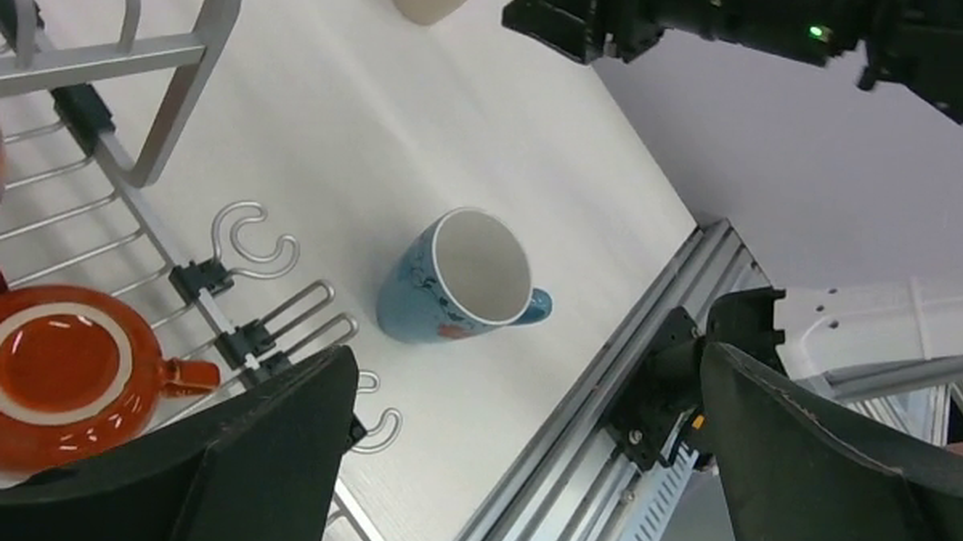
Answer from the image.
How far is the dish rack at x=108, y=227 from my fingertips? Roughly is fine. Spell it out.
thirty-four centimetres

How long is a straight line from the fingertips to the grey-blue mug at x=472, y=264? Roughly is fine. Spell it out.
thirty-one centimetres

how far left or right do the fingers have to go to be in line with the red-orange mug at x=87, y=374
Roughly is fine. Spell it out.
left: eighteen centimetres

How much reach is still needed along the approach axis to get level with the red-orange mug at x=87, y=374? Roughly is fine. Spell it out.
five centimetres

